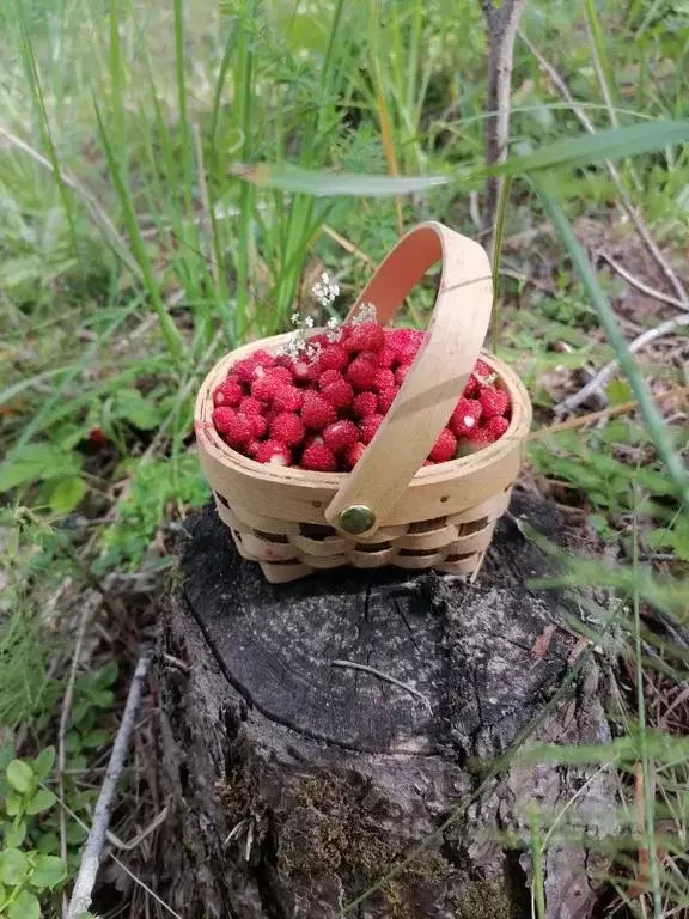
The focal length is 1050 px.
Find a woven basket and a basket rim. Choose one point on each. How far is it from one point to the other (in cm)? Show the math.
Woven basket: at (396, 452), depth: about 34.9 cm
Basket rim: at (337, 479), depth: about 37.2 cm
Gap across the image: about 2.2 cm
Depth gap = 37.2 - 34.9 = 2.3 cm
Straight-line distance = sqrt(gap across the image^2 + depth gap^2) = sqrt(2.2^2 + 2.3^2) = 3.2 cm
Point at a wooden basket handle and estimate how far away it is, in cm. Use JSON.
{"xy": [426, 370], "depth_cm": 34.3}
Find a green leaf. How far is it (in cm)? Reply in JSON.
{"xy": [331, 182], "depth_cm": 26.9}
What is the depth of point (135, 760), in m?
0.51
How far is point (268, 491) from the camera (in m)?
0.38
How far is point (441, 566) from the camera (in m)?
0.42
